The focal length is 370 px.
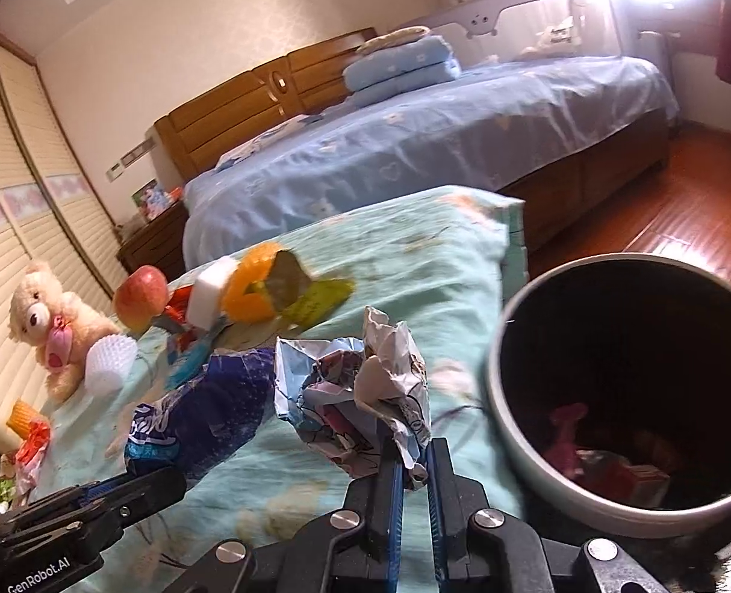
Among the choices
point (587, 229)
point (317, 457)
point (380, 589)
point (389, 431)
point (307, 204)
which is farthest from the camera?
point (587, 229)

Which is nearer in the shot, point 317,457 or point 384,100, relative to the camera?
point 317,457

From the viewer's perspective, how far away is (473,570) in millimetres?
57

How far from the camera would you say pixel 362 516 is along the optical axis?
7.3cm

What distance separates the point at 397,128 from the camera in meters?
0.68

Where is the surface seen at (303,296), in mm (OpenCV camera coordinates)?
(-43, -1, 255)

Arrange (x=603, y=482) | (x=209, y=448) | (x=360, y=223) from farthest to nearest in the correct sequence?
(x=360, y=223) → (x=603, y=482) → (x=209, y=448)

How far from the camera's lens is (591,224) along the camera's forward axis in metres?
1.05

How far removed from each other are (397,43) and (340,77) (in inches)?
43.28

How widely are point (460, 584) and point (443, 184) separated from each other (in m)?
0.72

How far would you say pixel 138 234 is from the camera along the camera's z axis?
1967mm

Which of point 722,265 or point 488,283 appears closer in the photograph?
point 488,283

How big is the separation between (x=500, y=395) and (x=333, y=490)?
98 mm

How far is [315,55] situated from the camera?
2.33 meters

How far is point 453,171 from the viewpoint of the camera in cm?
71.0

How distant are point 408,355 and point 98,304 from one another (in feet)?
6.08

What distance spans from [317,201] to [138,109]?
7.624ft

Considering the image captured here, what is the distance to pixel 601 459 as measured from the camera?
239mm

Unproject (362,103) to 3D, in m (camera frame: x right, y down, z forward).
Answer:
(-0.042, -0.981, 1.702)

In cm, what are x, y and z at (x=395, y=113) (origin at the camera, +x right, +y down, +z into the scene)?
(5.1, -38.6, 71.3)

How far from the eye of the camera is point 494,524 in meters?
0.07

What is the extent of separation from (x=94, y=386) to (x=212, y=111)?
2.39 m

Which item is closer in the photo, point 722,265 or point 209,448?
point 209,448
